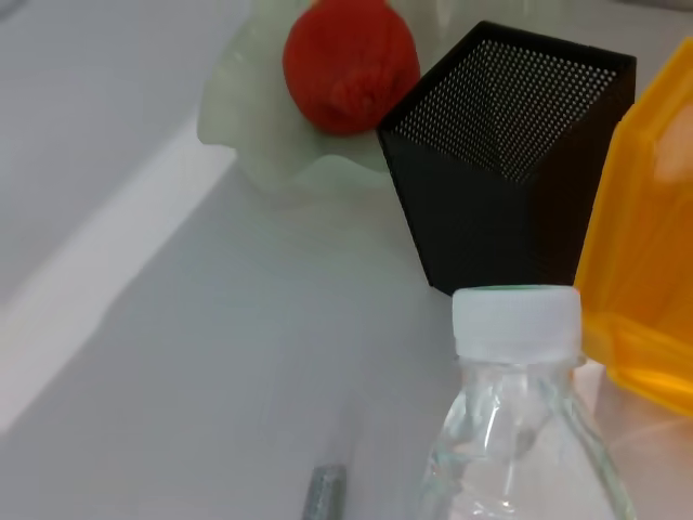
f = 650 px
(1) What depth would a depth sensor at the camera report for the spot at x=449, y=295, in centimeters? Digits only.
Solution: 33.1
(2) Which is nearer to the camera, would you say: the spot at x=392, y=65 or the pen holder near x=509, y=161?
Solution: pen holder near x=509, y=161
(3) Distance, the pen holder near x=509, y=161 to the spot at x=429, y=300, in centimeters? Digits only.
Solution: 8.0
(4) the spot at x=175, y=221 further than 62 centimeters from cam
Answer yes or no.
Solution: No.
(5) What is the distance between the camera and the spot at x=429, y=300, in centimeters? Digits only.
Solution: 33.3
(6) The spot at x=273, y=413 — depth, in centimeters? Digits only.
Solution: 31.8
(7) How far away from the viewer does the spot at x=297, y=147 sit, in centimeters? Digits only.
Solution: 42.9
